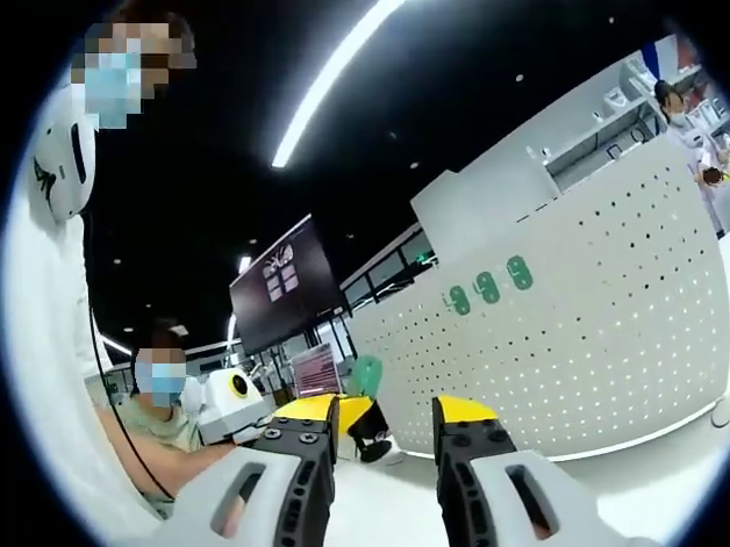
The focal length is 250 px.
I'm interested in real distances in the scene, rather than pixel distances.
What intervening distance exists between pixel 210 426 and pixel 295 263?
0.696 metres

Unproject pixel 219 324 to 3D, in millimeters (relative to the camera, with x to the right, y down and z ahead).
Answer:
(-3205, 1076, 4618)

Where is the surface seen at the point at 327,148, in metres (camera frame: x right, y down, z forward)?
(-0.386, -1.236, 2.183)

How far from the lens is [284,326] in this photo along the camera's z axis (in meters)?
0.845

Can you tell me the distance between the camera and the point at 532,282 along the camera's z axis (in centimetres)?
25.5

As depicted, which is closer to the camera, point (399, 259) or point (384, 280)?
point (399, 259)

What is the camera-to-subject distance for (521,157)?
84.67 inches

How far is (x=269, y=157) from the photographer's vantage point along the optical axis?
2010mm

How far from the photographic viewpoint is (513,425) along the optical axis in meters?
0.277

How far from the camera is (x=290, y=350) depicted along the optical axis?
4028 millimetres

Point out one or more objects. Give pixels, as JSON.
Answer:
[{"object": "mounting plate", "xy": [600, 345]}, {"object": "seated person", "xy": [158, 420]}]

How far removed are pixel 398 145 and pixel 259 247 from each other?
222.1 centimetres

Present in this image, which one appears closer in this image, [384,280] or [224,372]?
[224,372]

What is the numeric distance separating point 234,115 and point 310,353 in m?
1.875

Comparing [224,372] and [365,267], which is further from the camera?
[365,267]

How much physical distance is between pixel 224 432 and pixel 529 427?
39.8 cm

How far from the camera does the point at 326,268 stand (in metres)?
0.759

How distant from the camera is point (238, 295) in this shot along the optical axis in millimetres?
1010
